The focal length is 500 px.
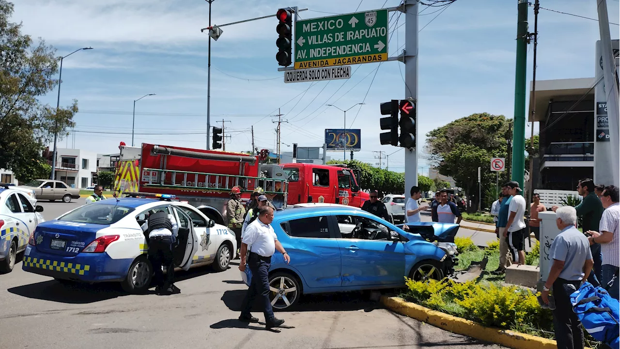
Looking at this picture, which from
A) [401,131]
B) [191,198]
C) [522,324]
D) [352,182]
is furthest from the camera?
[352,182]

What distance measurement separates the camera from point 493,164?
23.9 m

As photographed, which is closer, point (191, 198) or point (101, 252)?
point (101, 252)

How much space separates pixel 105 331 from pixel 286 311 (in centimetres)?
248

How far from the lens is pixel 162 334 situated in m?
5.92

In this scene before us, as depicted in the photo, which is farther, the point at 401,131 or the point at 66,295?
the point at 401,131

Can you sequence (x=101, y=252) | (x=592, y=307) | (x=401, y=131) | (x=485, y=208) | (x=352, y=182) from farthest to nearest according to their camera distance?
(x=485, y=208) → (x=352, y=182) → (x=401, y=131) → (x=101, y=252) → (x=592, y=307)

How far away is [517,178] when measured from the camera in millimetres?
10289

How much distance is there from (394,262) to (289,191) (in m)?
10.1

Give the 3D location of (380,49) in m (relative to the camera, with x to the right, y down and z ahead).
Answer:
(1.62, -2.88, 11.57)

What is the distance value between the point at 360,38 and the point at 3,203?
8.13 m

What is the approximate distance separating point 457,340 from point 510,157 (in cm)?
3562

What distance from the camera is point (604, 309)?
4.45 m

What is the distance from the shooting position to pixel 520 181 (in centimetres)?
1034

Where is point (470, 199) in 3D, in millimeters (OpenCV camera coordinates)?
(14567, 2263, 45625)

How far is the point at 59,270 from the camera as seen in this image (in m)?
7.20

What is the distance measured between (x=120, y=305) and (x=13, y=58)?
2964 centimetres

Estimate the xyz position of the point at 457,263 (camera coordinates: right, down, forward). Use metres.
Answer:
(2.72, 1.64, 9.29)

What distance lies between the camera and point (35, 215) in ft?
34.4

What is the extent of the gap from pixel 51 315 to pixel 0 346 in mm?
1243

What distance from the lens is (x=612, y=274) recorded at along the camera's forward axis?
5.80 m

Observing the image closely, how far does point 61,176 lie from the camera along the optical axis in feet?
247

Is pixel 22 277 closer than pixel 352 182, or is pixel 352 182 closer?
pixel 22 277
